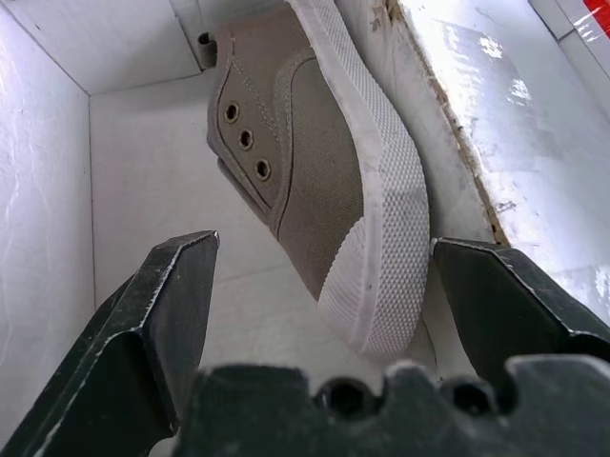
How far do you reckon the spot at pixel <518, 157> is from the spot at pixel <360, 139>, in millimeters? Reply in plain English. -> Straight-line distance, the spot at pixel <518, 157> to the spot at pixel <360, 139>: 47 mm.
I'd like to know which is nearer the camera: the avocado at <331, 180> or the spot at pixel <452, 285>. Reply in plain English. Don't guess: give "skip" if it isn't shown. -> skip
